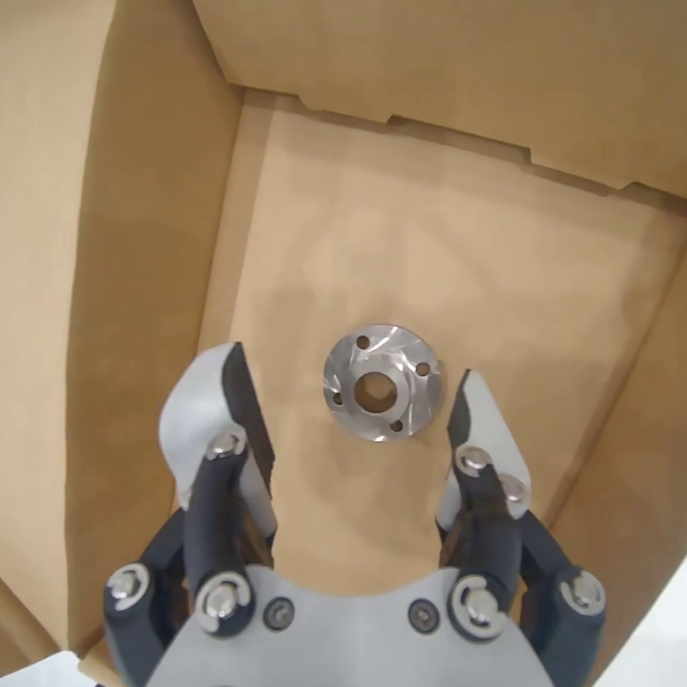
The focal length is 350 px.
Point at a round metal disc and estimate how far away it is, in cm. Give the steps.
Pixel: (410, 405)
Edges: (323, 383), (442, 383)
Size in pixels = 442 - 323 = 119 px
Real size ≈ 5.5 cm
Depth = focal length * real size / size in pixels = 350 * 5.5 / 119 = 16.2 cm
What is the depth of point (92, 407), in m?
0.14
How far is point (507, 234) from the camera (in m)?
0.15
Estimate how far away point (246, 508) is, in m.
0.09
